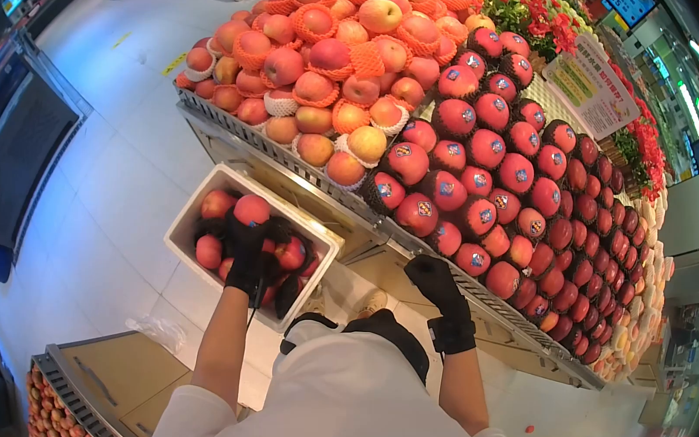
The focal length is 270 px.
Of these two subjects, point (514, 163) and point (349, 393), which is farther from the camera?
point (514, 163)

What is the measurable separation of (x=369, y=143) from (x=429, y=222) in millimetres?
222

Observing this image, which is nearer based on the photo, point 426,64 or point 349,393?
point 349,393

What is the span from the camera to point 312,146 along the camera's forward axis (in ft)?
1.95

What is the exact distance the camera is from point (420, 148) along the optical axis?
58.9cm

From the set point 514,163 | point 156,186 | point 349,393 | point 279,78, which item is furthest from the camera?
point 156,186

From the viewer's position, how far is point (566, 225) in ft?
1.85

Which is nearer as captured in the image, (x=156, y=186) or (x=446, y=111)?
(x=446, y=111)

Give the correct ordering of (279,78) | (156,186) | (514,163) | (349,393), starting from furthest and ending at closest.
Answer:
(156,186) > (514,163) > (279,78) > (349,393)

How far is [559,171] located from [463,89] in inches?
13.50

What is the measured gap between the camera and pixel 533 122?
57.5 cm

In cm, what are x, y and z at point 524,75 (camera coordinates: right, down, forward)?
(47.5, -39.1, 54.2)

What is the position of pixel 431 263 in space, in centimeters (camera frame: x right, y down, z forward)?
(15.8, 8.6, 49.7)

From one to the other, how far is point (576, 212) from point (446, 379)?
62.9cm

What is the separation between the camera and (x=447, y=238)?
61.3 cm

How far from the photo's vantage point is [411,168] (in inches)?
22.70

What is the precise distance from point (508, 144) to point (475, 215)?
0.22 m

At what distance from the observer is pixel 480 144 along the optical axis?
1.870 ft

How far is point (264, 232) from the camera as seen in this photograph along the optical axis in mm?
616

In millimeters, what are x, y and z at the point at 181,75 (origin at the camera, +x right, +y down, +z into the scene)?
(-475, -414, 578)

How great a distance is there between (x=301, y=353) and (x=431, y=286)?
0.907 ft

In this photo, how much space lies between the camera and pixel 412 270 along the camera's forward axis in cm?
51.1

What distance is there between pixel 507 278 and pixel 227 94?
0.85 meters
